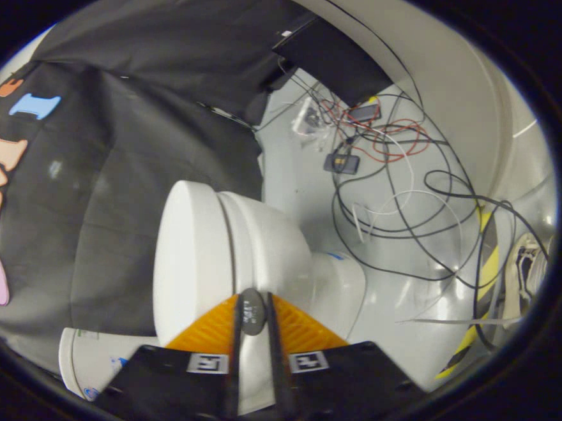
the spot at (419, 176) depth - 38.9 cm.
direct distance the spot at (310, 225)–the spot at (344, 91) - 48.6 cm.
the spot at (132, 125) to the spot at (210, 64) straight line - 48.9 cm.
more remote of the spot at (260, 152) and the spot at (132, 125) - The spot at (260, 152).
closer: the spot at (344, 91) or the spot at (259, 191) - The spot at (344, 91).
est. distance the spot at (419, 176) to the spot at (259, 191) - 69.4 cm.
